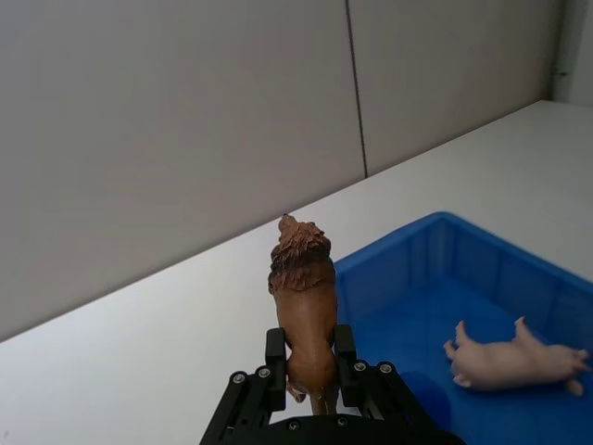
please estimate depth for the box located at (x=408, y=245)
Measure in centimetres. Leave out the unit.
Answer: 33
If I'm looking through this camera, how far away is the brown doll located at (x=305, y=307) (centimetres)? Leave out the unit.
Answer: 17
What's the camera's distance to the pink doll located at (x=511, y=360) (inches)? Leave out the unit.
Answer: 10
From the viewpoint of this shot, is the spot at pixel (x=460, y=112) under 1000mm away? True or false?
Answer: true
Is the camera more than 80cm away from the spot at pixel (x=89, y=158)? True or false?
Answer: false
